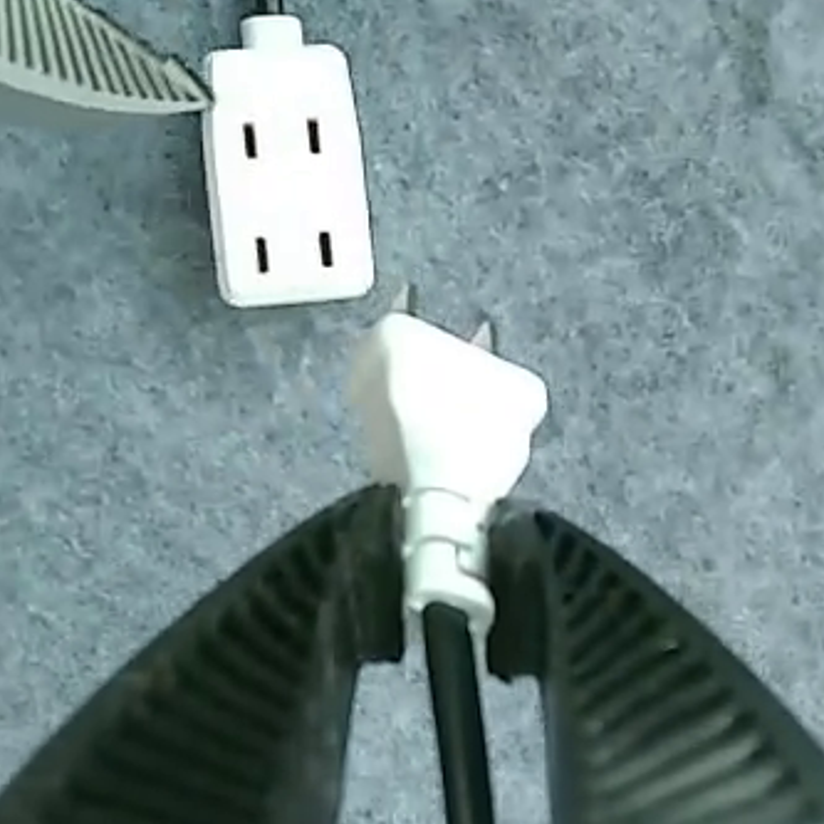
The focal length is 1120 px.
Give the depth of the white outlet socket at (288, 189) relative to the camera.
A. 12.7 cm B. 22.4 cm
B
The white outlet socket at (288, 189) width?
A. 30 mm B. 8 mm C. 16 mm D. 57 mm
A
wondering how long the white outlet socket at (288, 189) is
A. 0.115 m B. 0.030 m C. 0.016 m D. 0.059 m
D
